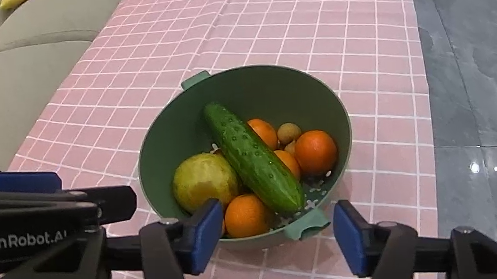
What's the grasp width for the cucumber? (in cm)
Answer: I'd estimate 3.6 centimetres.
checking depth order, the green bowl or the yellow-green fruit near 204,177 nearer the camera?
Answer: The nearer one is the yellow-green fruit.
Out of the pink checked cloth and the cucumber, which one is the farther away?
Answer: That's the pink checked cloth.
